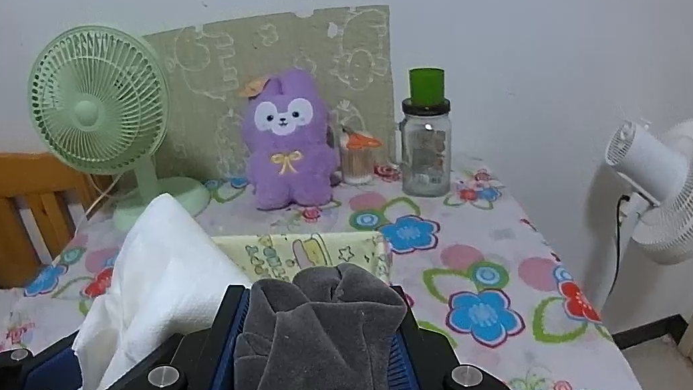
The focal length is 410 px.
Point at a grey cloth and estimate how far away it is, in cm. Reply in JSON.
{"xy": [317, 350], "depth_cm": 8.9}
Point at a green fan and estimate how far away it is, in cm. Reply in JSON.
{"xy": [99, 109], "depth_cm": 46.9}
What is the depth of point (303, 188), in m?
0.606
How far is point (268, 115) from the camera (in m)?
0.619
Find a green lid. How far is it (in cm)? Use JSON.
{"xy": [426, 87], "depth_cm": 54.5}
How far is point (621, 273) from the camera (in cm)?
86.3
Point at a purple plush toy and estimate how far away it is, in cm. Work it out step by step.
Position in the image: (287, 140)
Endpoints: (245, 143), (327, 136)
Size in pixels = √((327 − 245)² + (143 − 136)²) = 82 px
Physical size ≈ 12.8 cm
Depth = focal length × physical size / size in pixels = 410 × 12.8 / 82 = 64.0 cm
